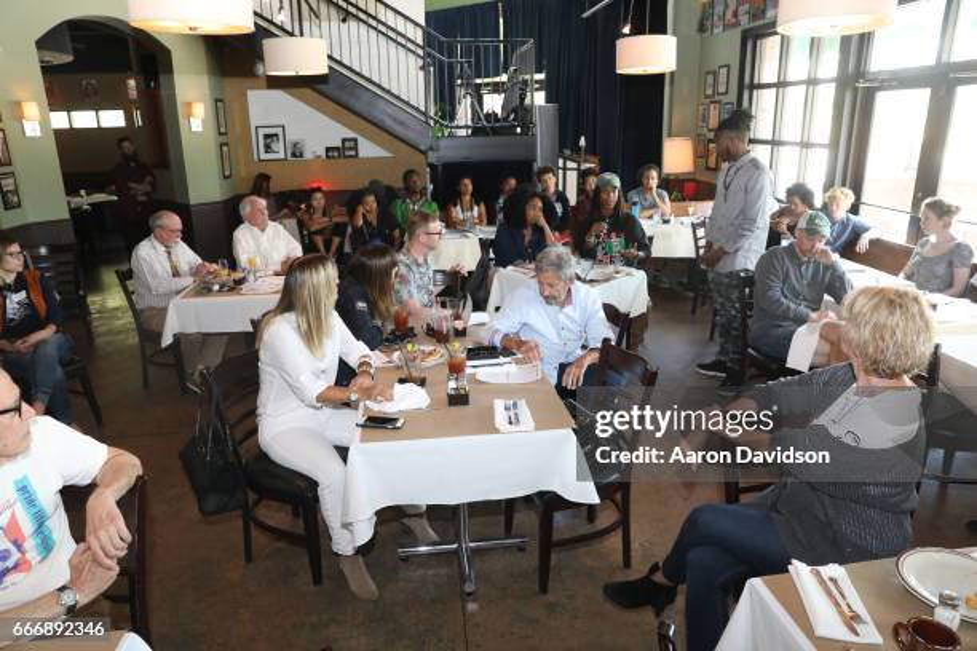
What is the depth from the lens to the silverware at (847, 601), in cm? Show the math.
Opposite edges: (828, 575), (861, 624)
True size parallel to the image plane ≈ 13.4 cm
Apparent size = √((861 − 828)² + (624 − 575)²) = 59 px
Focal length ≈ 690 px
Distance from the camera = focal length × true size / apparent size = 690 × 13.4 / 59 = 156.7 cm
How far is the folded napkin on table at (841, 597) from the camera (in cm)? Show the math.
Opposite edges: (792, 561), (882, 642)
True size parallel to the image plane ≈ 27.3 cm
Apparent size = √((882 − 792)² + (642 − 561)²) = 121 px
Distance from the camera = focal length × true size / apparent size = 690 × 27.3 / 121 = 155.7 cm
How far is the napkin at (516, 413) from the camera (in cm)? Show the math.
Opposite edges: (493, 418), (533, 418)
True size parallel to the image plane ≈ 14.2 cm
Apparent size = 533 − 493 = 40 px
Distance from the camera = focal length × true size / apparent size = 690 × 14.2 / 40 = 244.9 cm
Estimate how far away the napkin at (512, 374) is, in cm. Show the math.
Opposite edges: (475, 373), (541, 373)
True size parallel to the image plane ≈ 27.6 cm
Apparent size = 541 − 475 = 66 px
Distance from the camera = focal length × true size / apparent size = 690 × 27.6 / 66 = 288.5 cm
